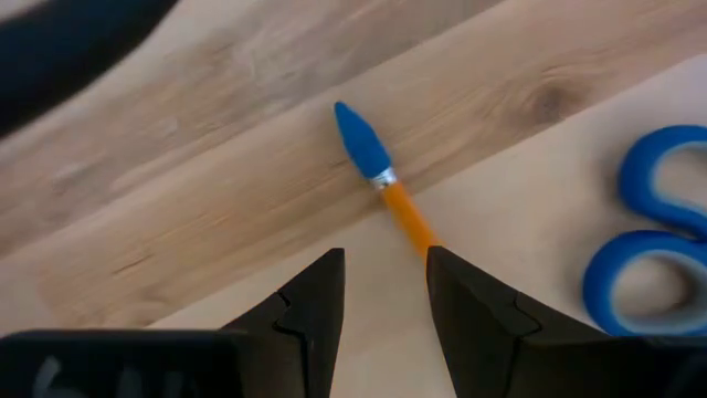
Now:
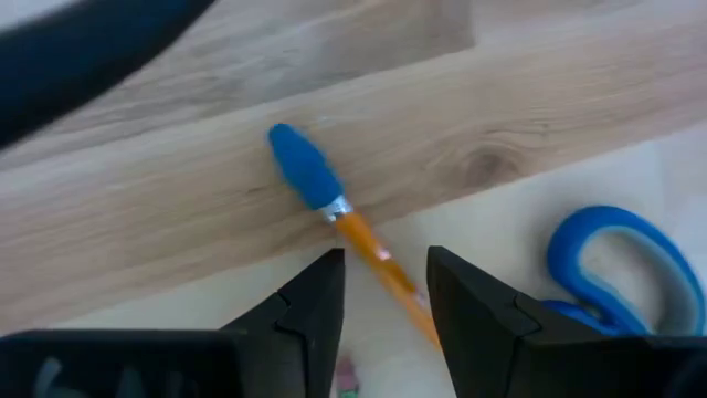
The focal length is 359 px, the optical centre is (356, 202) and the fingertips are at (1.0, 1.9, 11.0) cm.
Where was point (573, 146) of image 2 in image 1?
[637, 66]
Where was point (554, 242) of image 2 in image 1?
[623, 169]
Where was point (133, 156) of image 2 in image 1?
[235, 154]
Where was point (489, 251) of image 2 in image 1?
[556, 188]
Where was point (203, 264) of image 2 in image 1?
[296, 240]
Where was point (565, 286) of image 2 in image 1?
[642, 213]
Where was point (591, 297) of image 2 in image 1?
[677, 220]
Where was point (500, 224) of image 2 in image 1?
[568, 159]
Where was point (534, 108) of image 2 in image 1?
[590, 36]
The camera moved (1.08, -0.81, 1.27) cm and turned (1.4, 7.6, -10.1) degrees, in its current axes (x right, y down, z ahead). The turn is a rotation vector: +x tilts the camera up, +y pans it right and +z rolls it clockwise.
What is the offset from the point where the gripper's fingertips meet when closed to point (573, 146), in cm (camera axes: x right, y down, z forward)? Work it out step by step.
In image 1: (637, 66)
Lens distortion: small
With the camera's turn undone = (637, 66) rotated by (-1.4, -7.6, 10.1) degrees = (582, 130)
Parallax in y = 130 - 146 = -16 px
Pixels from centre = 130 - 202 = -72 px
Depth = (focal length · move down - pixels from centre · move ahead) / parallax = (359 · (-0.81) - (-72) · 1.27) / (-16) = (-290.79 - (-91.44)) / (-16) = -199.35 / (-16) = 12.5 cm
Right of the camera ≈ 7.7 cm
Down from the camera ≈ -2.0 cm
From the fingertips = (right, down, depth) - fingertips = (7.7, -2.0, 12.5) - (1.0, 1.9, 11.0) = (6.7, -3.9, 1.5) cm
Would closing now pinch that exact spot? no
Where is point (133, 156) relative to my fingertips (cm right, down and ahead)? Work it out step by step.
In image 1: (235, 154)
Lens distortion: small
With the camera's turn undone = (235, 154) rotated by (-1.4, -7.6, 10.1) degrees = (190, 135)
Parallax in x = 190 - 133 = 57 px
Pixels from centre = 190 - 356 = -166 px
Depth = (focal length · move right - pixels from centre · move ahead) / parallax = (359 · 1.08 - (-166) · 1.27) / 57 = (387.72 - (-210.82)) / 57 = 598.54 / 57 = 10.5 cm
Right of the camera = (x - centre x) · depth / focal length = (133 - 356) · 10.5 / 359 = -6.5 cm
Down from the camera = (y - centre y) · depth / focal length = (156 - 202) · 10.5 / 359 = -1.3 cm
From the fingertips = (right, down, depth) - fingertips = (-6.5, -1.3, 10.5) - (1.0, 1.9, 11.0) = (-7.5, -3.2, -0.5) cm
Would closing now pinch that exact spot? no
